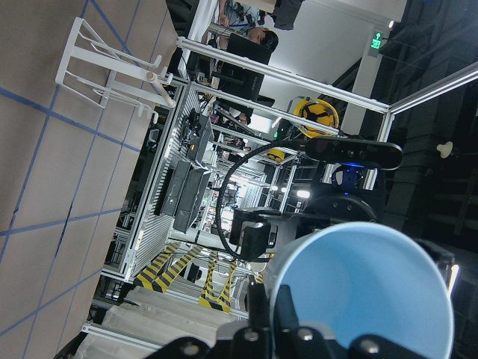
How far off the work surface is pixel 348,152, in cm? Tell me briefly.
It's 46.3 cm up.
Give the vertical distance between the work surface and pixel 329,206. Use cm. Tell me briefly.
Its height is 45.6 cm.
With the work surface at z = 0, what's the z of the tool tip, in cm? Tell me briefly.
The drop is 39.9 cm.
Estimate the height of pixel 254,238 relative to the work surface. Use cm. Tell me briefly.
Its height is 39.2 cm.
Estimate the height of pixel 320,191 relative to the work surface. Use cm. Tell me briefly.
Its height is 45.0 cm.
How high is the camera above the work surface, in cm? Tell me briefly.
The camera is at 36.4 cm.
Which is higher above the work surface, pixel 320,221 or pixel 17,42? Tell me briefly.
Pixel 320,221 is higher.
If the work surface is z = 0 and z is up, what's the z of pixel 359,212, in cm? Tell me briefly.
Its height is 47.9 cm.
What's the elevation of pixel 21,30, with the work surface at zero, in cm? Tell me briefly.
It's 0.0 cm up.
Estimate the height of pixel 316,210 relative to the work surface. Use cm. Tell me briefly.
It's 44.7 cm up.
